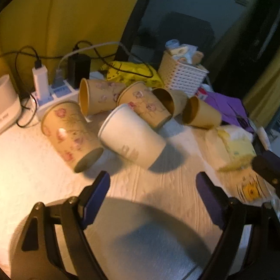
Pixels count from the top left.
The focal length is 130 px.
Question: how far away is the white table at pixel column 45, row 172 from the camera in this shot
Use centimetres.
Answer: Approx. 15.5 centimetres.

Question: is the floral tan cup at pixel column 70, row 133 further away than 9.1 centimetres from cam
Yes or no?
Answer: Yes.

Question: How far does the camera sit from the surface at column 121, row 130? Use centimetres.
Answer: Approx. 16.6 centimetres.

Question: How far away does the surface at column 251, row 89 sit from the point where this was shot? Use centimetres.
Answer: Approx. 61.2 centimetres.

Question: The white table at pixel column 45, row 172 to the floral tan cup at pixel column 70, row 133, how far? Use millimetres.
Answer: Approx. 82 millimetres.

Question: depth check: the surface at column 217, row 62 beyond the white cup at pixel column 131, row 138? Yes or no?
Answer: Yes.

